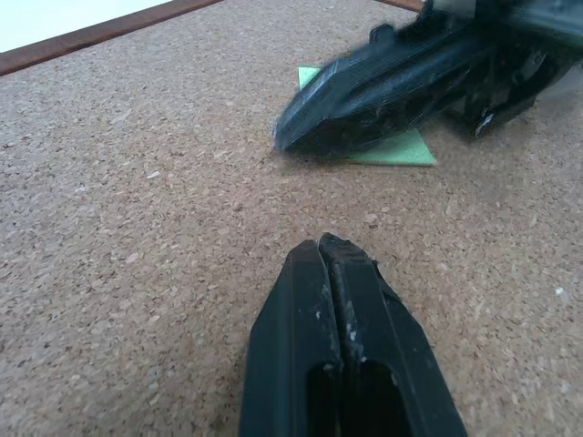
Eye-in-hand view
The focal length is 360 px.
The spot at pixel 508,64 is 37 mm above the table.
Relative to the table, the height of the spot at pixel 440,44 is 43 mm.
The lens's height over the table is 90 mm.
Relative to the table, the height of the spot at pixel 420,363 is 30 mm.
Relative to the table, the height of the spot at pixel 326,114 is 24 mm.
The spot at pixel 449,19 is 48 mm above the table.
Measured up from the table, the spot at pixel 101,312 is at 0 mm.
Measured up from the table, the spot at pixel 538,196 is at 0 mm.
